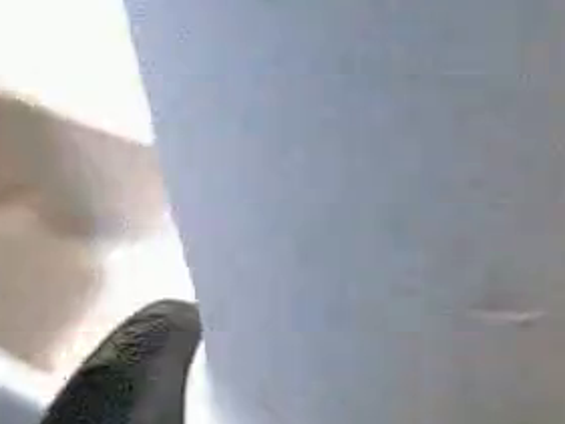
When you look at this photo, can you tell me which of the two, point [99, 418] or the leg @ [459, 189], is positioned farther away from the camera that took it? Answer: point [99, 418]
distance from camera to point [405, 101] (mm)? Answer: 45 mm
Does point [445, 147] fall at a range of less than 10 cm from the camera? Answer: yes
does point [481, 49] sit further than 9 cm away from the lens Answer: no
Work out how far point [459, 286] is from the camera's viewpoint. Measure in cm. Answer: 5.2 cm
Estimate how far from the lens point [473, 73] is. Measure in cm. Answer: 4.3 cm
